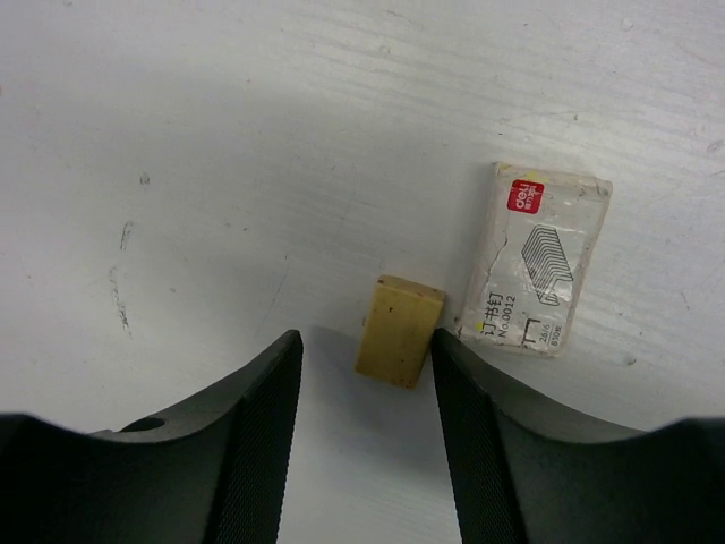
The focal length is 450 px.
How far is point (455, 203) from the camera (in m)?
0.137
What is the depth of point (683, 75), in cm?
11.9
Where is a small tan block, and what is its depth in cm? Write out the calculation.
Location: (406, 306)
Opposite edges: (384, 380), (413, 282)
Span in the image = sqrt((413 - 384)**2 + (380 - 282)**2) = 102 px
True span ~ 3.4 cm
Distance = focal length * true span / span in the image = 450 * 3.4 / 102 = 15.0 cm
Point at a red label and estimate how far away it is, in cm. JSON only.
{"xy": [525, 197], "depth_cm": 12.4}
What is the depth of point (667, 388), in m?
0.141
